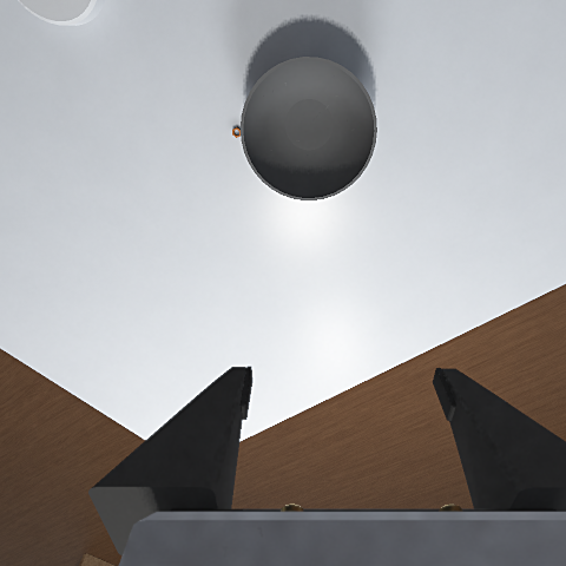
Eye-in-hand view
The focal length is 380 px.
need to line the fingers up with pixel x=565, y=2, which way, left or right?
Right, I think.
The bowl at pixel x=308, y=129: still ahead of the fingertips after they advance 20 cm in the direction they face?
yes
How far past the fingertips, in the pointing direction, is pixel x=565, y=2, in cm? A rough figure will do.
35 cm ahead.
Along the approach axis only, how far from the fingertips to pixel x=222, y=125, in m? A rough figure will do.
About 0.36 m.
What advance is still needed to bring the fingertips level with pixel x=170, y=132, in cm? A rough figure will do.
36 cm or so.
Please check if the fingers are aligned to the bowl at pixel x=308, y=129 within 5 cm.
yes
